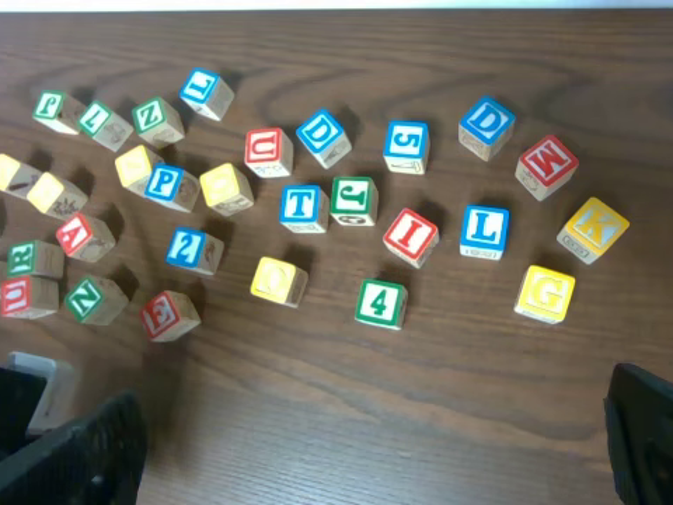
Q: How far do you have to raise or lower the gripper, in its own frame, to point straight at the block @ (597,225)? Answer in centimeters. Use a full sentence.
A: The up/down offset of the block @ (597,225) from the tool axis, in the end effector's frame, is 3.9 cm down.
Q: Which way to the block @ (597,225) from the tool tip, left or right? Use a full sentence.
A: With the gripper as reference, the block @ (597,225) sits to the right.
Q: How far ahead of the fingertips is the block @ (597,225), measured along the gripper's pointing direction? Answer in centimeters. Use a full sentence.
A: The fingertips would draw level with the block @ (597,225) after a forward move of 21.1 cm.
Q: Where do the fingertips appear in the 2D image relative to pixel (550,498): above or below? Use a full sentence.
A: In the 2D image, the fingertips are above pixel (550,498).
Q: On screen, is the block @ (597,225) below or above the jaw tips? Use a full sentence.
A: In the 2D image, the block @ (597,225) is above the jaw tips.
